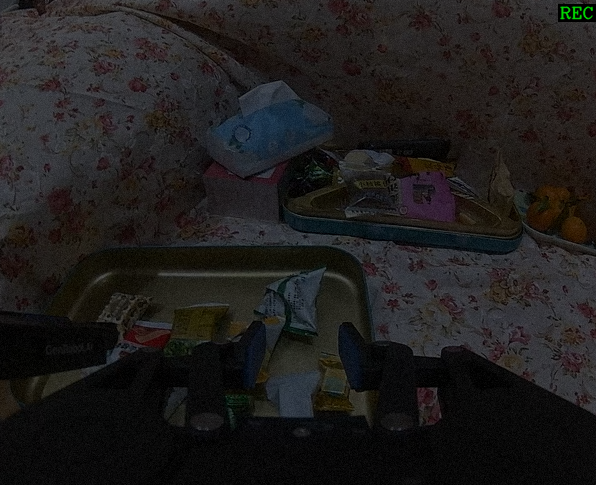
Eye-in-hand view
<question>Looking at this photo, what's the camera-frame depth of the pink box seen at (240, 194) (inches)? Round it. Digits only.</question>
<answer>15</answer>
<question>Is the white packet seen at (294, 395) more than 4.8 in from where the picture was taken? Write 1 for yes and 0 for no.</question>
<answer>1</answer>
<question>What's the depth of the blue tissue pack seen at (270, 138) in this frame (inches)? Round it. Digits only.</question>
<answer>15</answer>
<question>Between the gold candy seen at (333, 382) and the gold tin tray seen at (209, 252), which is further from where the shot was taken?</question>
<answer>gold tin tray</answer>
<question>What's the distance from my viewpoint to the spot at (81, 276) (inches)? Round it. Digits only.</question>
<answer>12</answer>
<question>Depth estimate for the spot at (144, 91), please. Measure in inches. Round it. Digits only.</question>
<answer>13</answer>
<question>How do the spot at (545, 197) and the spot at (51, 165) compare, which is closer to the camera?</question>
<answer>spot at (51, 165)</answer>
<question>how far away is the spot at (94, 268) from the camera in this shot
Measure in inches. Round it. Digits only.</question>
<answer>13</answer>
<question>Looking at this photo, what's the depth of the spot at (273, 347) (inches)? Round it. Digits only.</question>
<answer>10</answer>
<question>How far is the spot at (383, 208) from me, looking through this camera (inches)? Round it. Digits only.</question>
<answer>14</answer>
